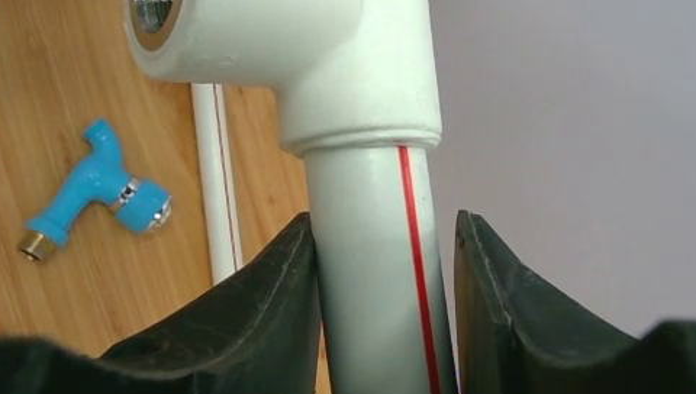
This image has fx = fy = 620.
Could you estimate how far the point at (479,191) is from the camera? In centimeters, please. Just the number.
58.1
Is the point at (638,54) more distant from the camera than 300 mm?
yes
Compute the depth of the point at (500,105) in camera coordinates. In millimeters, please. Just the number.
540
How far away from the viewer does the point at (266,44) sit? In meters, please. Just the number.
0.104
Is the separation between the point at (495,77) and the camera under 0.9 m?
yes
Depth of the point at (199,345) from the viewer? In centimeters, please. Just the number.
7.9
